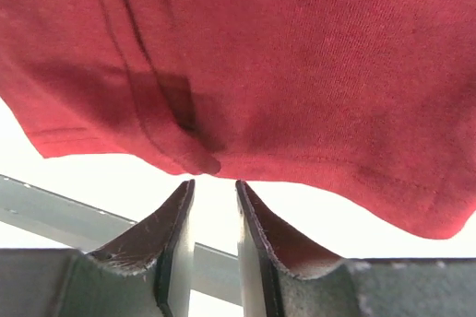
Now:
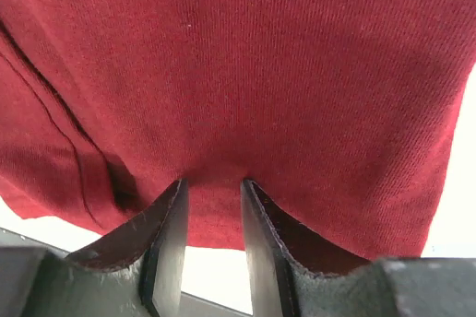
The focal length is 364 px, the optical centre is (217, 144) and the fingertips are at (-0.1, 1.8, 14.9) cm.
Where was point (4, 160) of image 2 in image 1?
[50, 75]
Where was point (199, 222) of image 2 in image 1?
[251, 155]
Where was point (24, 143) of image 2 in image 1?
[72, 57]
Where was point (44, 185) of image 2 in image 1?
[95, 104]
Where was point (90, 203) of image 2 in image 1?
[148, 123]
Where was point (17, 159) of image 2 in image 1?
[64, 75]
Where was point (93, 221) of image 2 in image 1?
[151, 143]
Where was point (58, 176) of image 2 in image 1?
[109, 95]
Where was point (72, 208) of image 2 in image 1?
[127, 129]
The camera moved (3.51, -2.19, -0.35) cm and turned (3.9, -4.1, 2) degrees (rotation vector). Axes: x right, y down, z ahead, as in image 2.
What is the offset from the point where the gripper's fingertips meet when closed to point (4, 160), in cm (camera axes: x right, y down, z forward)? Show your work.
In image 1: (50, 75)
Lens distortion: small
Without the rotation = (50, 75) rotated by (-3.9, 4.1, -2) degrees = (80, 107)
Shift in x = 80 − 4 = 76 px
Pixels from centre = 80 − 217 = -137 px
Depth = (focal length × move right − pixels from centre × move ahead) ÷ shift = (364 × 3.51 − (-137) × (-0.35)) ÷ 76 = (1277.64 − 47.95) ÷ 76 = 1229.69 ÷ 76 = 16.2 cm
Right of the camera = (x − centre x) × depth ÷ focal length = (4 − 217) × 16.2 ÷ 364 = -9.5 cm
Down from the camera = (y − centre y) × depth ÷ focal length = (160 − 144) × 16.2 ÷ 364 = 0.7 cm
Offset = (right, down, depth) − fingertips = (-9.5, 0.7, 16.2) − (-0.1, 1.8, 14.9) = (-9.4, -1.1, 1.3) cm
Between the fingers? no
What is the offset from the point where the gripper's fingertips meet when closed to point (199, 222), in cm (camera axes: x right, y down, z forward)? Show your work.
In image 1: (251, 155)
Lens distortion: small
Without the rotation = (251, 155) rotated by (-3.9, 4.1, -2) degrees = (279, 178)
Shift in x = 279 − 199 = 80 px
Pixels from centre = 279 − 217 = 62 px
Depth = (focal length × move right − pixels from centre × move ahead) ÷ shift = (364 × 3.51 − 62 × (-0.35)) ÷ 80 = (1277.64 − (-21.7)) ÷ 80 = 1299.34 ÷ 80 = 16.2 cm
Right of the camera = (x − centre x) × depth ÷ focal length = (199 − 217) × 16.2 ÷ 364 = -0.8 cm
Down from the camera = (y − centre y) × depth ÷ focal length = (222 − 144) × 16.2 ÷ 364 = 3.5 cm
Offset = (right, down, depth) − fingertips = (-0.8, 3.5, 16.2) − (-0.1, 1.8, 14.9) = (-0.7, 1.7, 1.3) cm
Between the fingers? no
